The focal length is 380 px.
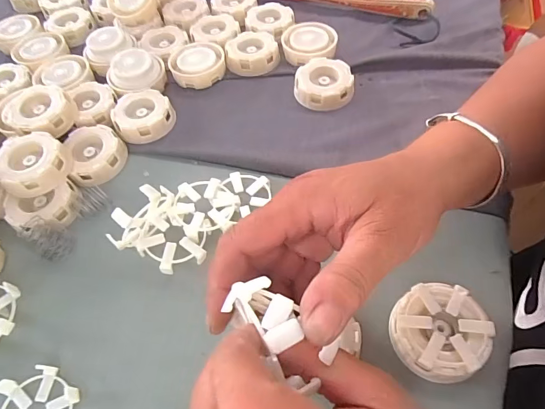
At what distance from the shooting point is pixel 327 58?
42.5 centimetres

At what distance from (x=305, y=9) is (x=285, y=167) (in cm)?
27.0

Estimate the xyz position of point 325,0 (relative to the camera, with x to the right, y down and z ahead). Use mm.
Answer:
(68, -264, 495)

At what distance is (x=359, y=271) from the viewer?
0.557 feet

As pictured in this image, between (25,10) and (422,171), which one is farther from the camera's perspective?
(25,10)

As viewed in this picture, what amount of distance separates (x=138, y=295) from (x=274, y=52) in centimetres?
29.9

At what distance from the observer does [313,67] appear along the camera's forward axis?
41.1 centimetres

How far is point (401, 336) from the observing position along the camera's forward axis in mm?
257

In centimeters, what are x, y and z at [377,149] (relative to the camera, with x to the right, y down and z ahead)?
(10.2, -5.4, 37.3)

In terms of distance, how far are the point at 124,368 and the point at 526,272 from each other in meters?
0.305

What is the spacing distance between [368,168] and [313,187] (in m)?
0.033

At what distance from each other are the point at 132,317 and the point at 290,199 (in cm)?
17.2

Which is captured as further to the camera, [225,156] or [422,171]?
[225,156]

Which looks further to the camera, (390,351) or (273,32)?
(273,32)

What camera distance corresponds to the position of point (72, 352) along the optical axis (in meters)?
0.279

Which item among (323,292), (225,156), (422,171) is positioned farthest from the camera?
(225,156)

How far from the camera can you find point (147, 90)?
0.403 meters

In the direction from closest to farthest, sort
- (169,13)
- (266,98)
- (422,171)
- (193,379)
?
1. (422,171)
2. (193,379)
3. (266,98)
4. (169,13)

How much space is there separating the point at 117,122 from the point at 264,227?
0.256 meters

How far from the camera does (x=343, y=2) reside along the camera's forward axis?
0.484 metres

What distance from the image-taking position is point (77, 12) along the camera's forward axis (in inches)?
19.16

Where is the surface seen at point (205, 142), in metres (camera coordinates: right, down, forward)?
(-0.067, -0.061, 0.379)

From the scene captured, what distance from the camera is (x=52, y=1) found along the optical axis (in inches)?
19.94
